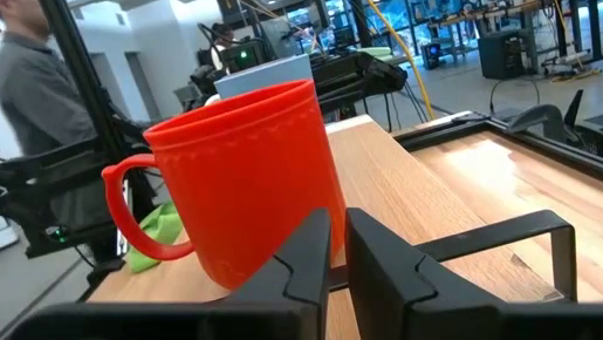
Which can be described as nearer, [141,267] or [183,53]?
[141,267]

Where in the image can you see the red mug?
(245, 197)

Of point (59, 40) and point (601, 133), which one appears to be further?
point (601, 133)

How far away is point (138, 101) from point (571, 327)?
5.995 meters

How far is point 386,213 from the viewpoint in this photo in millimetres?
232

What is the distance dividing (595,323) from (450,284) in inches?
1.19

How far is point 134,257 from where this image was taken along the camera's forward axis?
2.072ft

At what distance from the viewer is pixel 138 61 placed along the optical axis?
5.475m

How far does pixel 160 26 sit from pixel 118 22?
566 millimetres

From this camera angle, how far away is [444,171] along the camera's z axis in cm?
64.7

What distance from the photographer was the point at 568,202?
45.6 centimetres

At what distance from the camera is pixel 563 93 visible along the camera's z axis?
3469mm

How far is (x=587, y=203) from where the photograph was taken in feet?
1.452

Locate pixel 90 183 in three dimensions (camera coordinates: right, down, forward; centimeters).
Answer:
(-44.7, 2.8, 80.9)

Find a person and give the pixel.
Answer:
[16, 61]

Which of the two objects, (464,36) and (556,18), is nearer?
(556,18)

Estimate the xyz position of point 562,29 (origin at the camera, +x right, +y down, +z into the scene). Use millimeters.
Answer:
(2865, -1534, 4053)

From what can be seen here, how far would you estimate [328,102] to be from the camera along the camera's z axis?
0.748 m

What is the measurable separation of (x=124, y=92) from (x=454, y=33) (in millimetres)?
4769
